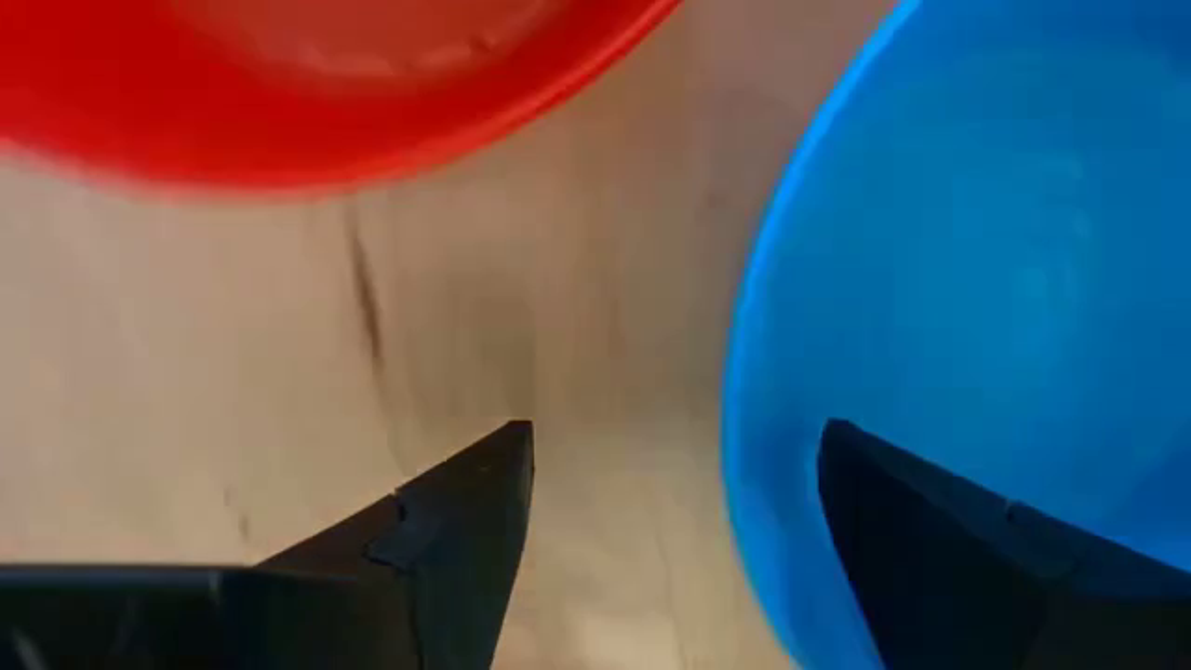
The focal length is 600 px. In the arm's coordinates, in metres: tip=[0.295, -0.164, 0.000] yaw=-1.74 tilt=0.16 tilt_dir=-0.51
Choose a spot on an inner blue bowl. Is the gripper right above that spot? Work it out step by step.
Inner blue bowl: at (968, 280)
Where the gripper would land: (645, 415)
Gap right in the image ~ 0.064 m
Gap up in the image ~ 0.028 m
Image right, in the arm's axes = (cos(yaw), sin(yaw)) = (cos(-1.74), sin(-1.74)) = (-0.168, -0.986)
Image up, in the arm's axes = (-sin(yaw), cos(yaw)) = (0.986, -0.168)
Move = gap right * image right + gap up * image up = 0.064 * (-0.168, -0.986) + 0.028 * (0.986, -0.168) = (0.017, -0.068) m
Goal = tip + move = (0.295, -0.164) + (0.017, -0.068) = (0.312, -0.232) m
Distance to move = sqrt(0.017**2 + (-0.068)**2) = 0.070 m
Lined up (within 0.02 m)? 0.070 >= 0.02, so no
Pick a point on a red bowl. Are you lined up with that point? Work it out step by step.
Red bowl: at (324, 79)
Where the gripper would land: (645, 415)
Gap right in the image ~ -0.058 m
Gap up in the image ~ 0.065 m
Image right, in the arm's axes = (cos(yaw), sin(yaw)) = (cos(-1.74), sin(-1.74)) = (-0.168, -0.986)
Image up, in the arm's axes = (-sin(yaw), cos(yaw)) = (0.986, -0.168)
Move = gap right * image right + gap up * image up = -0.058 * (-0.168, -0.986) + 0.065 * (0.986, -0.168) = (0.074, 0.046) m
Goal = tip + move = (0.295, -0.164) + (0.074, 0.046) = (0.369, -0.118) m
Distance to move = sqrt(0.074**2 + 0.046**2) = 0.087 m
Lined up (within 0.02 m)? 0.087 >= 0.02, so no
